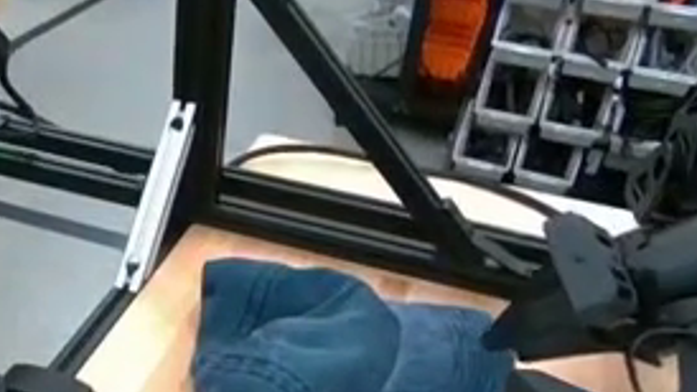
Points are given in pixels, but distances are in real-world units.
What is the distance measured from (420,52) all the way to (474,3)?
22.6 centimetres

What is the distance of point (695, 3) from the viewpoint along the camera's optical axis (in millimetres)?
2112

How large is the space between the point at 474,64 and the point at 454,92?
0.113 m

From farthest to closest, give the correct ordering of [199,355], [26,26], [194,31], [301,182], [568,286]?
[26,26] → [301,182] → [194,31] → [199,355] → [568,286]

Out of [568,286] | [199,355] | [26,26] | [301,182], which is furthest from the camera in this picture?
[26,26]

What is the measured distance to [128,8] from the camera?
350.4cm

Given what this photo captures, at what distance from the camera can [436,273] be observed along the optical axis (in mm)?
660

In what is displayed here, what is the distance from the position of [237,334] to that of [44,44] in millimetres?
2821

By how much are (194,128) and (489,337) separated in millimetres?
271

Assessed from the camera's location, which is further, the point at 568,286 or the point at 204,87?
the point at 204,87

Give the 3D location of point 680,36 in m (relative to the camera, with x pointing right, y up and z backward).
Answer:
(0.751, 0.363, -2.164)

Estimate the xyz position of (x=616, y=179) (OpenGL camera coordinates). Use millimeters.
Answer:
(670, 35, -2325)

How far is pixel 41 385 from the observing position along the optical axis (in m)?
0.484

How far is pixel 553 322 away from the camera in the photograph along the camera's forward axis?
46.9 centimetres

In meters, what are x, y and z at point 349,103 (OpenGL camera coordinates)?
(-0.002, 0.066, -0.612)

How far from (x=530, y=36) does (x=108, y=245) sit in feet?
3.914

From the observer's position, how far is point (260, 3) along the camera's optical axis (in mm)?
590

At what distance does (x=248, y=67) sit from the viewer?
3.182m

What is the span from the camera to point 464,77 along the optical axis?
2698 mm

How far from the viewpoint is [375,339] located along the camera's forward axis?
501mm

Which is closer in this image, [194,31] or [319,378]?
[319,378]

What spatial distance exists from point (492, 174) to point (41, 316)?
124.7cm

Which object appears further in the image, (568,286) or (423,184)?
(423,184)
